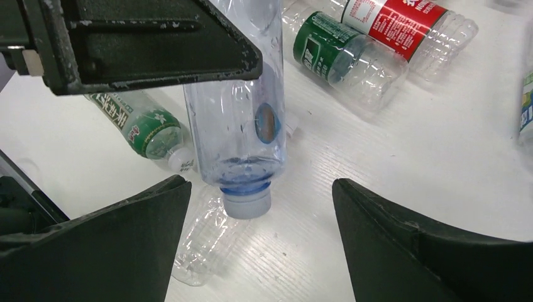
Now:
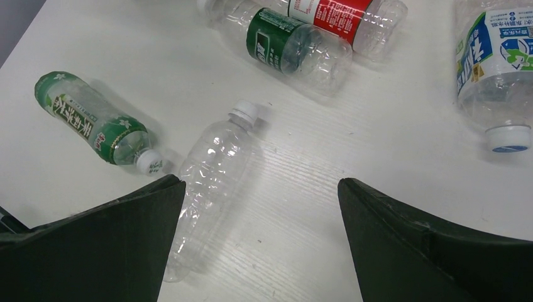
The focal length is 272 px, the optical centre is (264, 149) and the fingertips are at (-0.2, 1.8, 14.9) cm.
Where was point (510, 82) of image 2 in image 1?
out of view
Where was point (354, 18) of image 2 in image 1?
[416, 34]
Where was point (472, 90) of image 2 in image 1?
out of view
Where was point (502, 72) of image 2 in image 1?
out of view
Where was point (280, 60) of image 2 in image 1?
[328, 70]
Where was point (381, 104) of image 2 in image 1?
[430, 128]
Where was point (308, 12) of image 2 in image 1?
[364, 21]
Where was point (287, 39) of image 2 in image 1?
[340, 50]
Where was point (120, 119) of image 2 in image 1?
[156, 112]
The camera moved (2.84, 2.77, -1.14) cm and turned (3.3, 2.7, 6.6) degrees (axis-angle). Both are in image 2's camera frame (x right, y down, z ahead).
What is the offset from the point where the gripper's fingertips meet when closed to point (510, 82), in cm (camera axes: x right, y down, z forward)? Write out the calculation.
Same point in image 1: out of view, so can't triangulate
Depth ≈ 24.0 cm
Right of the camera ≈ 22.0 cm
Down from the camera ≈ -6.0 cm
From the fingertips = (right, down, depth) - fingertips = (22.0, -6.0, 24.0) - (-0.2, 1.8, 14.9) = (22.2, -7.8, 9.1) cm
If I closed now, would that point be between the fingertips? no
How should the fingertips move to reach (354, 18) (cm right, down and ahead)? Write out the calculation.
Same point in image 1: (416, 34)
Lens distortion: small
Without the rotation = (416, 34) rotated by (-3.3, -2.7, -6.6) degrees = (384, 39)
Parallax in x = 384 - 354 = 30 px
Pixels from centre = 384 - 264 = 120 px
Depth = (focal length × move right - pixels from centre × move ahead) / parallax = (272 × 2.84 - 120 × (-1.14)) / 30 = (772.48 - (-136.8)) / 30 = 909.28 / 30 = 30.3 cm
Right of the camera = (x - centre x) × depth / focal length = (354 - 264) × 30.3 / 272 = 10.0 cm
Down from the camera = (y - centre y) × depth / focal length = (18 - 149) × 30.3 / 272 = -14.6 cm
From the fingertips = (right, down, depth) - fingertips = (10.0, -14.6, 30.3) - (-0.2, 1.8, 14.9) = (10.2, -16.4, 15.4) cm
If I closed now, would that point be between the fingertips? no
